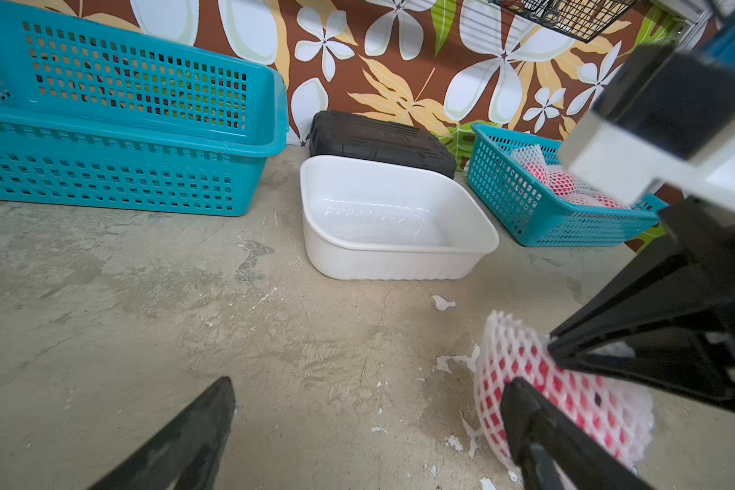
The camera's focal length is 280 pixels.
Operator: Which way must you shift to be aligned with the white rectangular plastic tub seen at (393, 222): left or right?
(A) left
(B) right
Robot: B
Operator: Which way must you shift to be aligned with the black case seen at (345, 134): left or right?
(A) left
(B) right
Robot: A
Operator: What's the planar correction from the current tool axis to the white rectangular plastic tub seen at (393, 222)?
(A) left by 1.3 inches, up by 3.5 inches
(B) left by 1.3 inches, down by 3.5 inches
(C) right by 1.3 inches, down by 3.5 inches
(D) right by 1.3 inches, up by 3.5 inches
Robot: C
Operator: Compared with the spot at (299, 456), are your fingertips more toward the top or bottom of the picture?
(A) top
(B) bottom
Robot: A
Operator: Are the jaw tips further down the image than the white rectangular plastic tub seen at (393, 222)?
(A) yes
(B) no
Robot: A
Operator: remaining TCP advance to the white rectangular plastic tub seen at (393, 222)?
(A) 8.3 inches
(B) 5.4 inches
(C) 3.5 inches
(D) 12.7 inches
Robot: D
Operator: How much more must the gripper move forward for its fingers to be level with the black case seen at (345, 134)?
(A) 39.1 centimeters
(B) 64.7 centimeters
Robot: A
